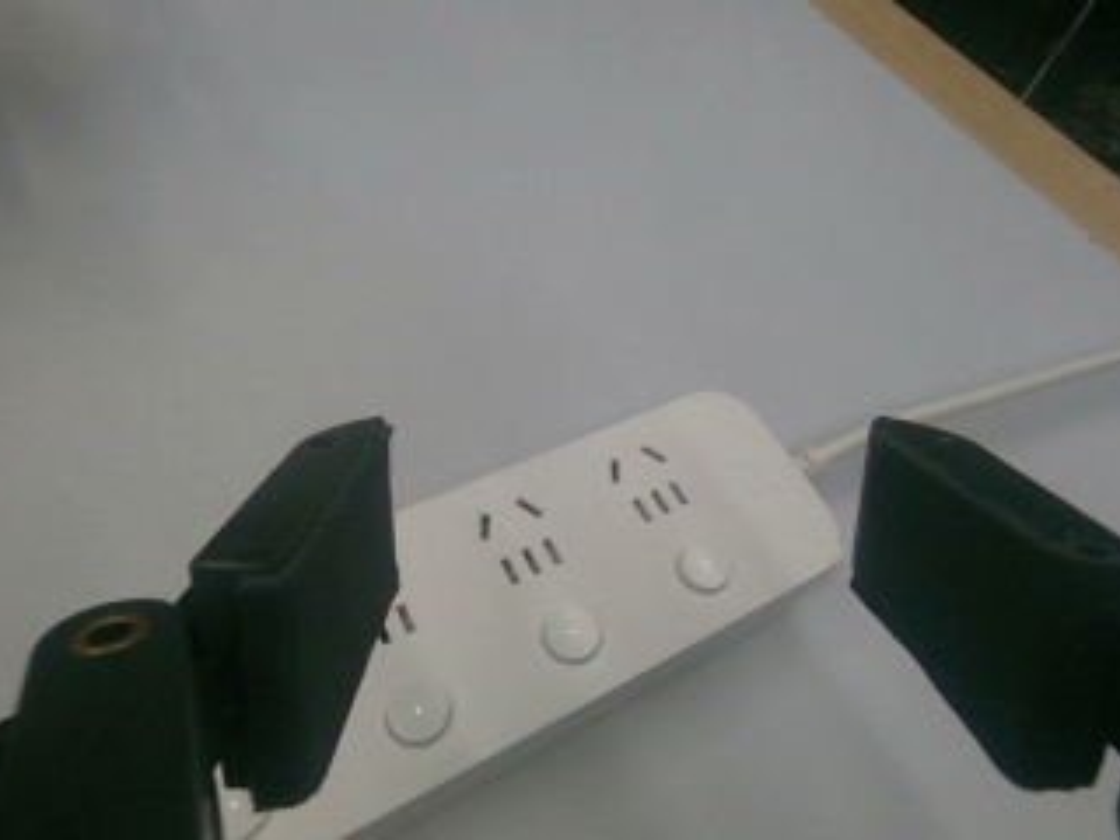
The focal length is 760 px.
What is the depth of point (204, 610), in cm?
6.8
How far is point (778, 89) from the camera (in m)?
0.405
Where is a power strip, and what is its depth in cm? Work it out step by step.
Pixel: (596, 561)
Opposite edges: (442, 493), (571, 722)
Size in the image = √((571 − 442)² + (722 − 493)²) = 263 px
True size ≈ 6.8 cm
Depth = focal length × true size ÷ size in the image = 760 × 6.8 ÷ 263 = 19.7 cm
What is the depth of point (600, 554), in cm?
20.7
